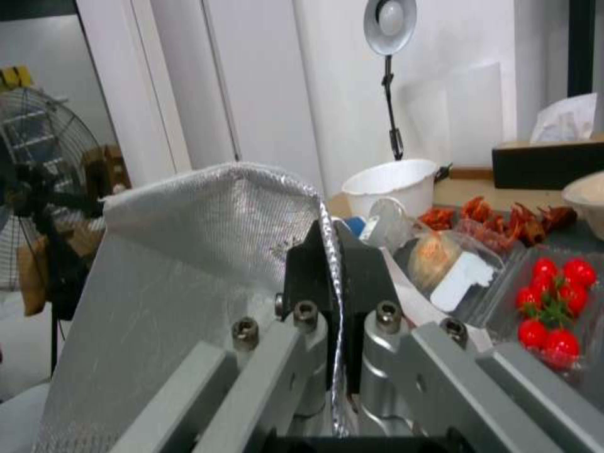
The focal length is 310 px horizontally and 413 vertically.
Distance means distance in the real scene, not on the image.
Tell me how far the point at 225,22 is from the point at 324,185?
72.9cm

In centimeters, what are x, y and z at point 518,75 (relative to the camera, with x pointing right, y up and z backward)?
(55.0, 29.2, -77.4)

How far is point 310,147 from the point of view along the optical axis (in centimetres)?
155.3

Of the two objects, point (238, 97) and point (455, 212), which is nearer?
point (455, 212)

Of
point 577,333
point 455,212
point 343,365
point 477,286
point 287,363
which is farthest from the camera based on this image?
point 455,212

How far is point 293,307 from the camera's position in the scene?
0.326 ft

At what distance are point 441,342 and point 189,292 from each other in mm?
156

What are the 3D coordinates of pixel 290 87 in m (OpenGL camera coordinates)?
(-0.057, 0.487, -1.421)

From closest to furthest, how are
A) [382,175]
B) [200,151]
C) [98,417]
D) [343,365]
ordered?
[343,365] → [98,417] → [382,175] → [200,151]

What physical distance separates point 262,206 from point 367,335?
3.26 inches

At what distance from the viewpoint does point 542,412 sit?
6.4cm

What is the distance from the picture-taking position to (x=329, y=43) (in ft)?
4.227

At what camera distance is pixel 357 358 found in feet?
0.330

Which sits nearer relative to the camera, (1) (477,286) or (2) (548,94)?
(1) (477,286)

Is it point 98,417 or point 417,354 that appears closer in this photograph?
point 417,354

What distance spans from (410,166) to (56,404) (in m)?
0.800

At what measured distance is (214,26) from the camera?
1.147m

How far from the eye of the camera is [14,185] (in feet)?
3.293

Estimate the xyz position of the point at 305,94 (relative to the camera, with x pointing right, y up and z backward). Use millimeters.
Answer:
(13, 485, -1490)

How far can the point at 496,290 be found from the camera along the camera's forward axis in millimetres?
413

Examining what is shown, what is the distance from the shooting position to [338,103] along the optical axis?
4.444 ft

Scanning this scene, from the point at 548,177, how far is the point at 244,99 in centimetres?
103.1

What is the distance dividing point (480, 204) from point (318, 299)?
658 mm
